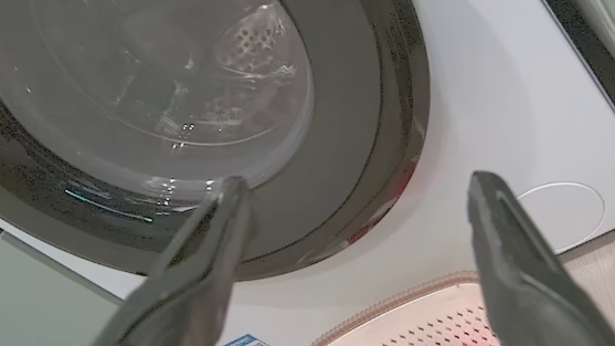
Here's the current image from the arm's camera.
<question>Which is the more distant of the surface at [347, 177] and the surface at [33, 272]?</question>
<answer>The surface at [33, 272], it's more distant.</answer>
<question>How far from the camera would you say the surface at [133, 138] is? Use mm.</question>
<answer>About 575mm.</answer>
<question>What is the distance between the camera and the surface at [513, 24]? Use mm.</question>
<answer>Roughly 426mm.</answer>
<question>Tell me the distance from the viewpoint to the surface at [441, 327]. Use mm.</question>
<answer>601mm or so.</answer>
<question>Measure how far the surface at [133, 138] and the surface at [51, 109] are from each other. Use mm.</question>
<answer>~81mm</answer>
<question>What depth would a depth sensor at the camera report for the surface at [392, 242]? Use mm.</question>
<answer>620mm or so.</answer>
